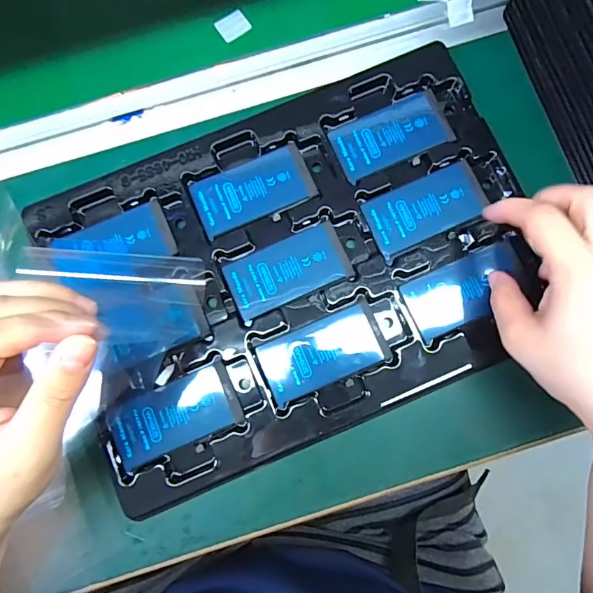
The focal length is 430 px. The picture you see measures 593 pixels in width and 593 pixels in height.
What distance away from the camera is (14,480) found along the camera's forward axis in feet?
0.609

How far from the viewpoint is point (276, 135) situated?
309mm

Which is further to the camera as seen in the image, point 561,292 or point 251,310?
point 251,310

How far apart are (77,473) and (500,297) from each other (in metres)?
0.304

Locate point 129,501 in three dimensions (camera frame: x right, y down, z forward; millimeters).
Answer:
(-107, 132, 274)

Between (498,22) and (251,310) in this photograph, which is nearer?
(251,310)

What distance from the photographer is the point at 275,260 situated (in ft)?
0.989

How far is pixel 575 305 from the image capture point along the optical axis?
21.8 centimetres

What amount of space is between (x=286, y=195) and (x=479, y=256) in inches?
5.67

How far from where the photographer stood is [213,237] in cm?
30.5

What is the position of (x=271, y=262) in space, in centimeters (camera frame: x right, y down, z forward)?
(-1.8, -2.4, 30.1)

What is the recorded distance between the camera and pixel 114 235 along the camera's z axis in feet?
0.997

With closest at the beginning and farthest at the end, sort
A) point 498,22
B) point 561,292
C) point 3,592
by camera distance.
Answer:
point 561,292, point 3,592, point 498,22

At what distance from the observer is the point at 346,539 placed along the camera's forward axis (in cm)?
38.0

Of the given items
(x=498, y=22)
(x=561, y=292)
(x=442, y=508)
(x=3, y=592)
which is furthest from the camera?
(x=442, y=508)

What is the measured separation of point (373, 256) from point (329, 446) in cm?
13.9

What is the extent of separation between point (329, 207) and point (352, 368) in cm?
11.3

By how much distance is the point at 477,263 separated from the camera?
30.0 cm

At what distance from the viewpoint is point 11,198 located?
0.309 meters

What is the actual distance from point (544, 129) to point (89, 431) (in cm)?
39.7

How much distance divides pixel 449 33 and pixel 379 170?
14.0 cm

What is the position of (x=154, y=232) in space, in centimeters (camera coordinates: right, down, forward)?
(-10.1, -4.6, 30.5)

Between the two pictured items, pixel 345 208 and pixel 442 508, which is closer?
pixel 345 208
